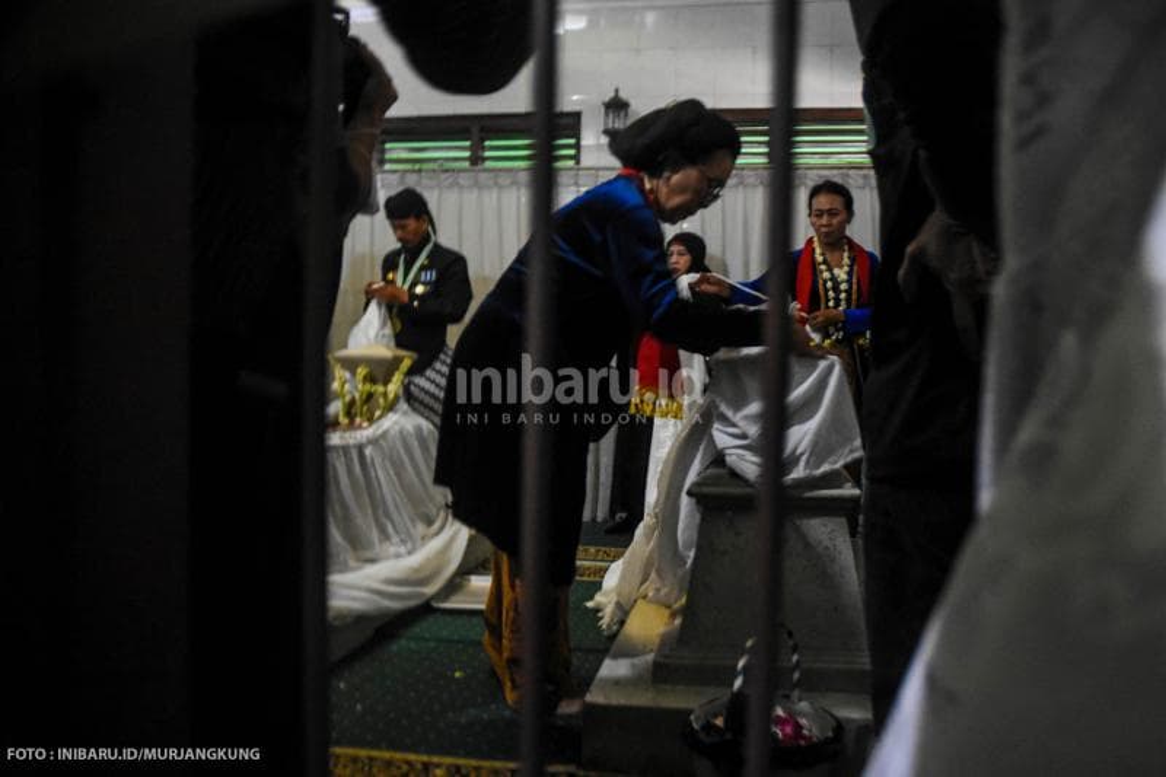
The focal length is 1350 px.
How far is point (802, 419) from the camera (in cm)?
435.6
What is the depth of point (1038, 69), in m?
2.20
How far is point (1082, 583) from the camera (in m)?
2.16
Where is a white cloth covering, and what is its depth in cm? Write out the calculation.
Location: (742, 454)
Endpoints: (591, 605), (830, 360)
Span in pixels = sqrt((830 - 591)^2 + (605 - 360)^2) = 342 px
True span ≈ 114.2 cm
Depth = focal length * true span / span in pixels = 1350 * 114.2 / 342 = 450.8 cm
